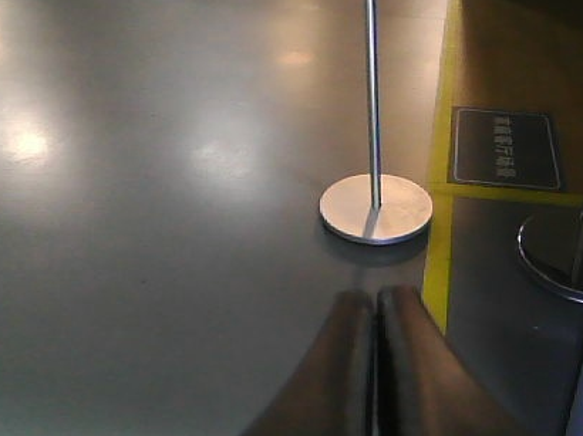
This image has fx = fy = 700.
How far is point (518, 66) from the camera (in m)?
2.465
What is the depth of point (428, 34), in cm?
272.6
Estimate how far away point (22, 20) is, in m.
2.788
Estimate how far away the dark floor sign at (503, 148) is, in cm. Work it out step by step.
Actual span: about 28.2 cm
Endpoints: (454, 144), (556, 153)
Apparent span = sqrt((556 - 454)^2 + (153 - 144)^2) = 102 px
Depth = focal length * actual span / apparent span = 700 * 28.2 / 102 = 193.5 cm
